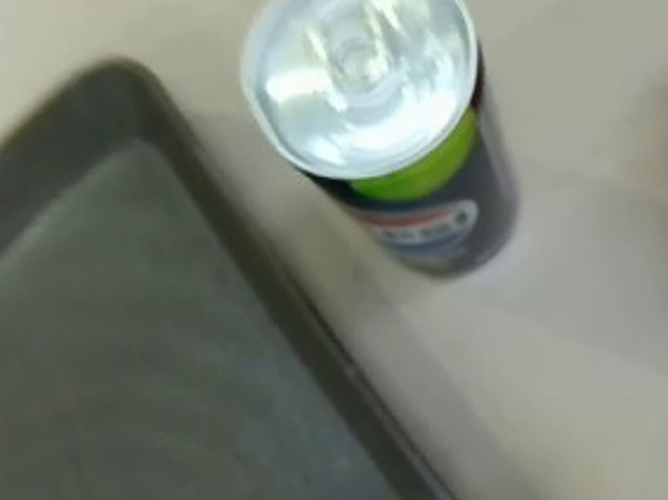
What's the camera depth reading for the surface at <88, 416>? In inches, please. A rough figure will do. 12
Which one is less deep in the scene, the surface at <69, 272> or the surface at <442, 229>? surface at <442, 229>
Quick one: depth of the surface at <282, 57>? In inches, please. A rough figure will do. 7
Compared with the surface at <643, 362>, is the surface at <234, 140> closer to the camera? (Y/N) N
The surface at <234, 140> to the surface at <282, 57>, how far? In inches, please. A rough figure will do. 5
